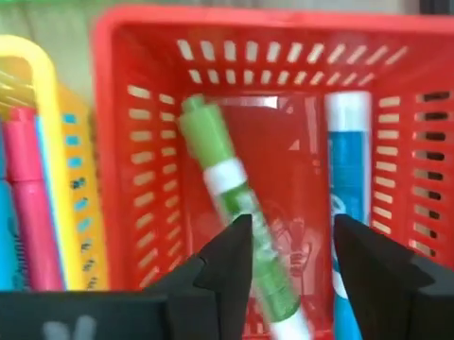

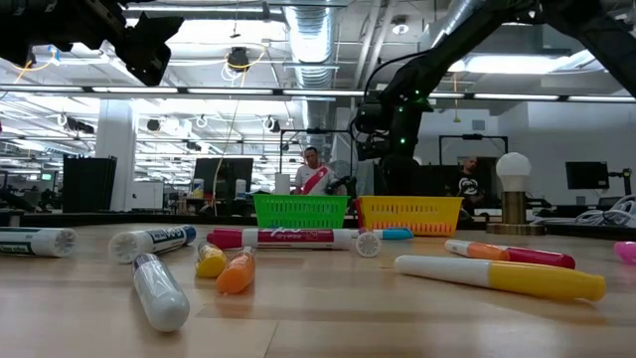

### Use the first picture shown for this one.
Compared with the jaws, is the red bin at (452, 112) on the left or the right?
right

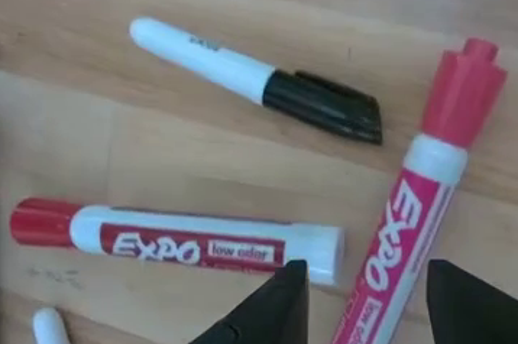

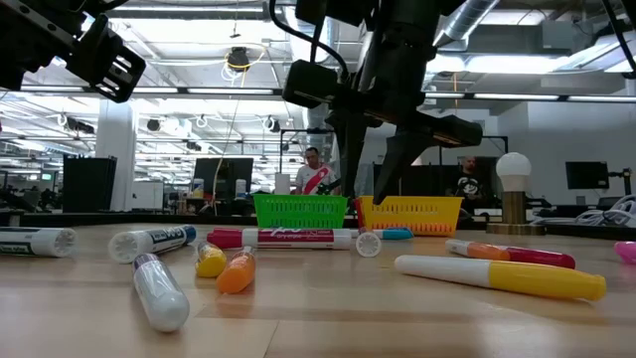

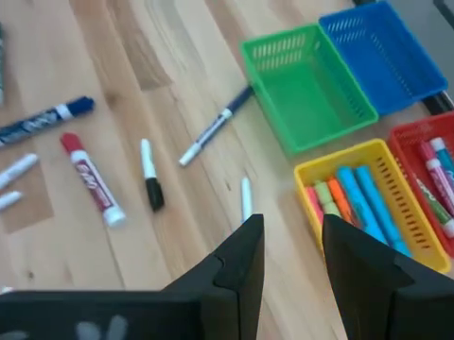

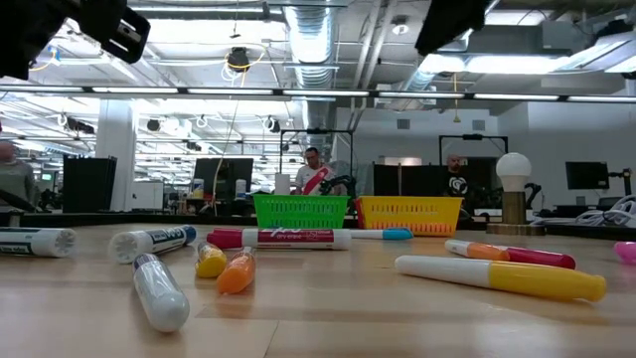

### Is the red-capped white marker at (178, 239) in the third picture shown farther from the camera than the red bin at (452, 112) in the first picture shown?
yes

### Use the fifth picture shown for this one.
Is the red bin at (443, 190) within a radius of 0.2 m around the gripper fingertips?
no

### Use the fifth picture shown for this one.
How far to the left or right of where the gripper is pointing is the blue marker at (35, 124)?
left: 0.264 m

